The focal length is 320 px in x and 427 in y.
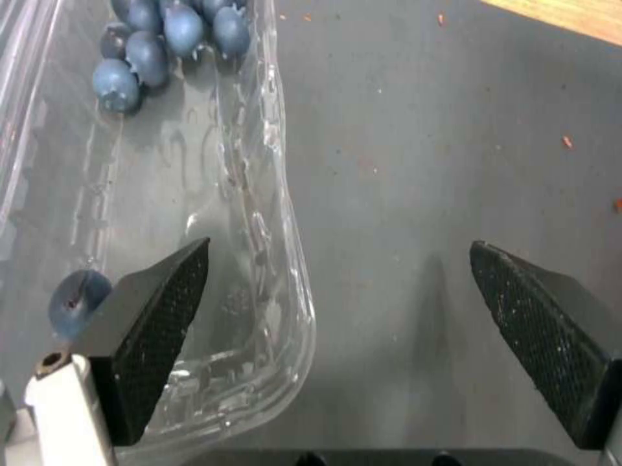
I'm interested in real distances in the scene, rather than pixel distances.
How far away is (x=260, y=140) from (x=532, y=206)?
0.452ft

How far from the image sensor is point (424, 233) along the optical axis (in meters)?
0.14

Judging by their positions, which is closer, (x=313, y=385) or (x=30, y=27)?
(x=313, y=385)

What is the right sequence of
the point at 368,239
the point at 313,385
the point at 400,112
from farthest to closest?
1. the point at 400,112
2. the point at 368,239
3. the point at 313,385

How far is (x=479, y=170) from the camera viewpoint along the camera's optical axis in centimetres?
16.1

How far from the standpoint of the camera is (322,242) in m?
0.14

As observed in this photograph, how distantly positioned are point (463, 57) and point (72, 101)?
224 millimetres

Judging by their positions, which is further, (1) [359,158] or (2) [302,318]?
(1) [359,158]

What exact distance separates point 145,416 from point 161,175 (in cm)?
9.3

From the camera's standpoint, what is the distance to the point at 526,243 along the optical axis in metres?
0.15

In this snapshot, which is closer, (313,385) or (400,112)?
(313,385)

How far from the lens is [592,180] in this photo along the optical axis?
0.540 feet

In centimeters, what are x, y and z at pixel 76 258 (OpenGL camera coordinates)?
(-9.7, -0.6, -12.8)

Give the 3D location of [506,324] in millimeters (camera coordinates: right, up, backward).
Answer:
(62, -21, -100)

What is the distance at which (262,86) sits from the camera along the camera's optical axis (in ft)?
0.57

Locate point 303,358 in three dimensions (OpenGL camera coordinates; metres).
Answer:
(-0.003, -0.035, -0.120)

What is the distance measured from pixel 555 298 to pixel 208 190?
0.13m

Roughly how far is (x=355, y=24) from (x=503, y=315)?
0.532ft

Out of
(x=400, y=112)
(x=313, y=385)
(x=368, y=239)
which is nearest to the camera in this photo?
(x=313, y=385)

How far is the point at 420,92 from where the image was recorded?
0.18 m

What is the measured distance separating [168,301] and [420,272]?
3.95 inches

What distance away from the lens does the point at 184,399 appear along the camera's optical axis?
0.378 ft

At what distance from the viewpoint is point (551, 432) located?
0.381 feet
